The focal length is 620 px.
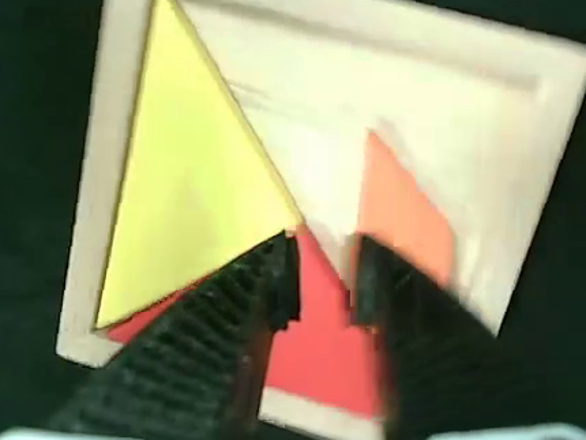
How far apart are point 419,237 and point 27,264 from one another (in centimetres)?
11.7

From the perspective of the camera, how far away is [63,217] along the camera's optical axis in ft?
0.619

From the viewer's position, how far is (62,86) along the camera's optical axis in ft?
0.580

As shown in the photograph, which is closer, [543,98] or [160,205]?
[543,98]

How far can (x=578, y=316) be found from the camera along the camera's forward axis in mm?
171

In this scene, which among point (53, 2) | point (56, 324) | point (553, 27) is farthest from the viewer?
point (56, 324)

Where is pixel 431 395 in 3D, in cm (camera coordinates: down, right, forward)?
(2.5, 2.0, 8.9)

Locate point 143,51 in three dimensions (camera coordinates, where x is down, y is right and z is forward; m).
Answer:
(-0.045, -0.040, 0.166)

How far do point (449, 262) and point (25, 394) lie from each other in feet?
0.462

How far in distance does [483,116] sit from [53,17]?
0.390ft

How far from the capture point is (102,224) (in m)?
0.184

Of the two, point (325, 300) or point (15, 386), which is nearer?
point (325, 300)

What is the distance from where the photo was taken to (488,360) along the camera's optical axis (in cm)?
9.5

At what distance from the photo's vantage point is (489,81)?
15.3 cm

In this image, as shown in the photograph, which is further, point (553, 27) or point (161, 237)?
point (161, 237)

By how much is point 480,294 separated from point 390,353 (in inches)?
3.21

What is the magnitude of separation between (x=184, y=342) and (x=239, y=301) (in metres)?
0.013

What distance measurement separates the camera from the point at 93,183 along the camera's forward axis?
180mm

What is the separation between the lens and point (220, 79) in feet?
0.547

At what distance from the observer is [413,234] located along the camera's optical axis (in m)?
0.169

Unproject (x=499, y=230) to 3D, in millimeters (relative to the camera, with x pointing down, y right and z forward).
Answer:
(3, 56, 165)

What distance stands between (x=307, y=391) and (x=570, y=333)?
7.7 centimetres

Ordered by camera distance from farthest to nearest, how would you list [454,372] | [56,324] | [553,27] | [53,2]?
[56,324]
[53,2]
[553,27]
[454,372]
